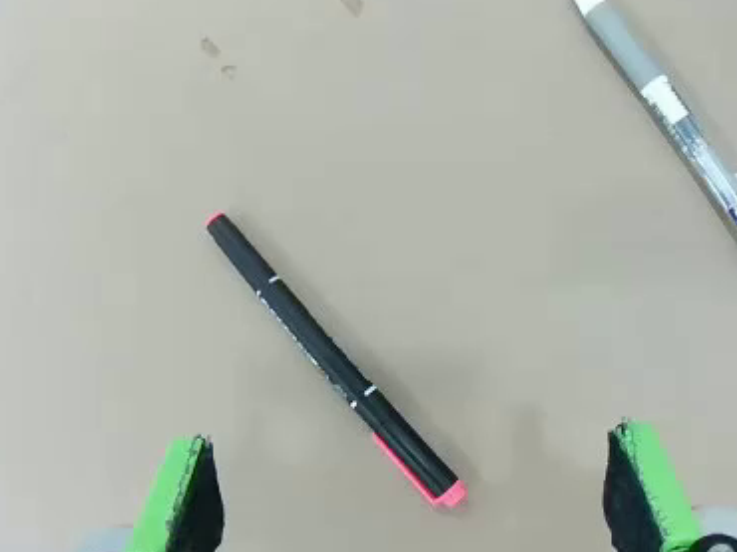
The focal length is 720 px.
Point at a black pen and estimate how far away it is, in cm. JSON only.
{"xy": [395, 435], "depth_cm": 23.6}
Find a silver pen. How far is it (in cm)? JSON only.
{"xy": [728, 186], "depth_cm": 23.1}
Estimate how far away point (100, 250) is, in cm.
27.0
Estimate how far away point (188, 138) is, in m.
0.27
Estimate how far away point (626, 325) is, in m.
0.24
